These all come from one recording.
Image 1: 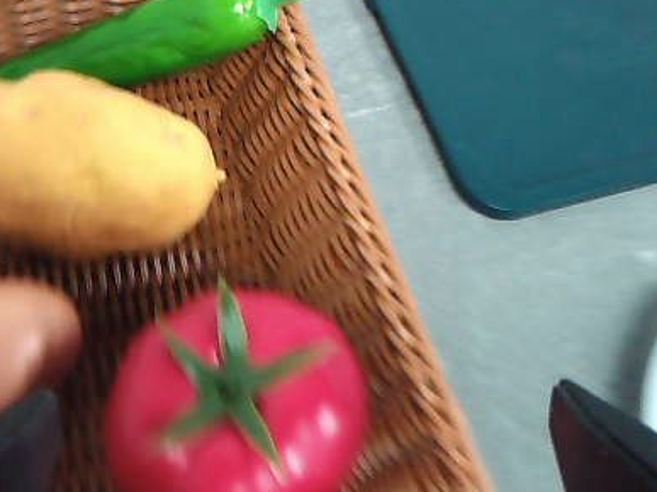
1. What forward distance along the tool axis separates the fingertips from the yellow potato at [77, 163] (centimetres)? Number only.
14.4
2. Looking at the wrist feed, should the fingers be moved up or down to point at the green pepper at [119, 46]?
up
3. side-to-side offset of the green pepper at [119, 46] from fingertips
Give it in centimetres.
left by 7.5
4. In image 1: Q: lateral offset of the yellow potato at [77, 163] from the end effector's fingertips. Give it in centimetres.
left by 7.8
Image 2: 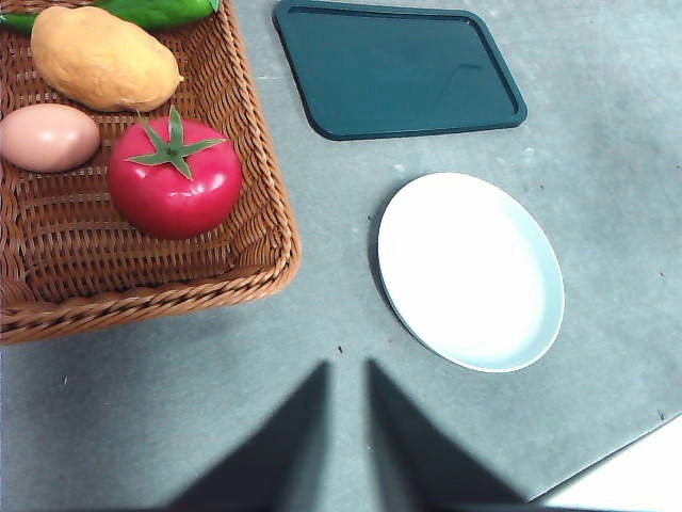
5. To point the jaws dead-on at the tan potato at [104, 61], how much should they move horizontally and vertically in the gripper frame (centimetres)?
left by 16.2, up by 7.9
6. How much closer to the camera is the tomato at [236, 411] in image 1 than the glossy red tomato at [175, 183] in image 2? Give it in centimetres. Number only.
7.2
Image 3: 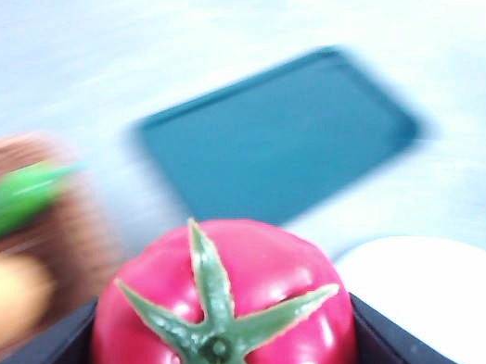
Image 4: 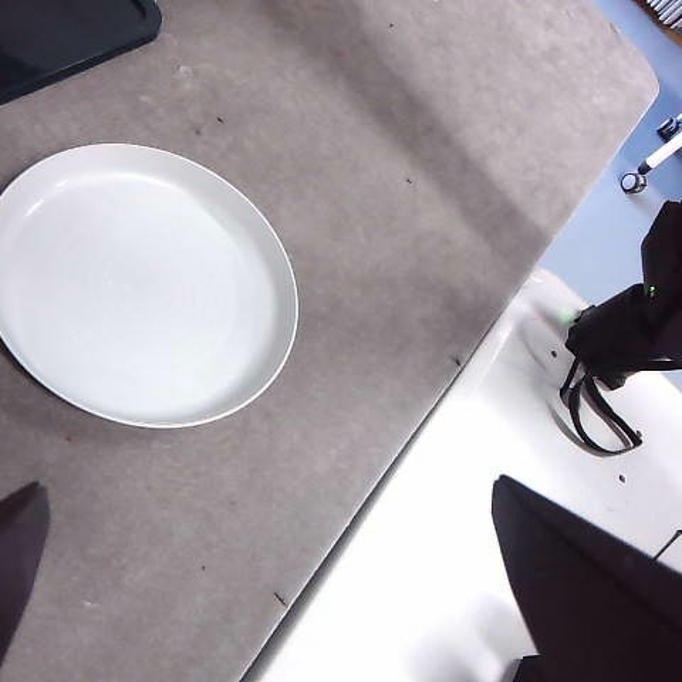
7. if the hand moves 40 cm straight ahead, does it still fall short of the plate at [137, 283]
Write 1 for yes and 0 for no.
0
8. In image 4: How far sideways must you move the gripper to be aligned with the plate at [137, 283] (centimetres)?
left by 8.3
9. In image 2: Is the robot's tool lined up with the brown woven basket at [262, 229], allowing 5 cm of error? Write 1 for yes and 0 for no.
0
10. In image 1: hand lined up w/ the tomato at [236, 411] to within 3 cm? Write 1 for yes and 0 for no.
0
